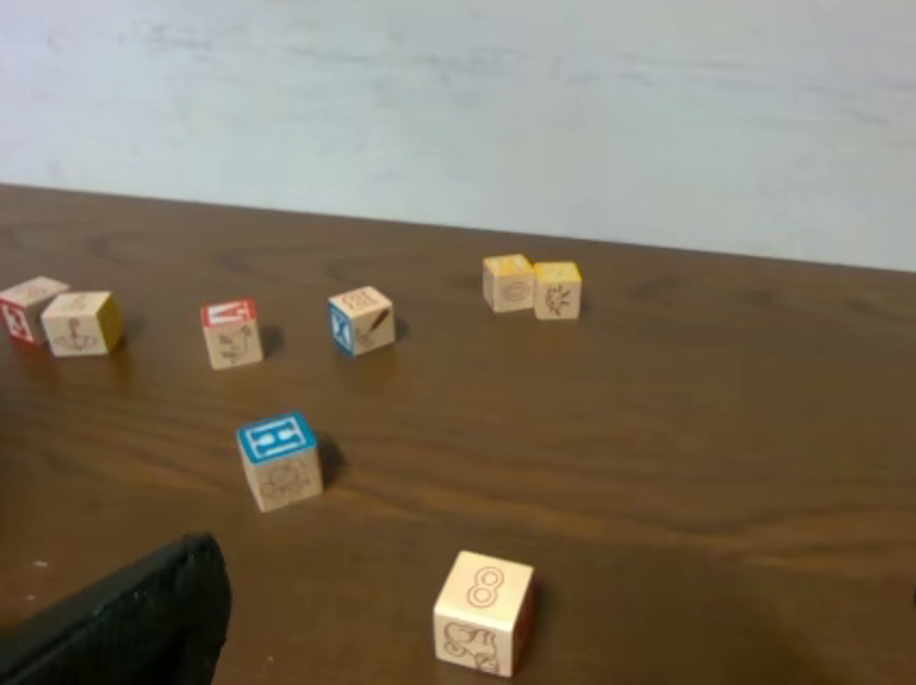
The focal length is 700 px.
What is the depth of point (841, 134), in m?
0.534
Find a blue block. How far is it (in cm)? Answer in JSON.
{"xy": [279, 436], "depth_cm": 32.6}
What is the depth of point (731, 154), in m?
0.552
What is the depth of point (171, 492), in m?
0.333
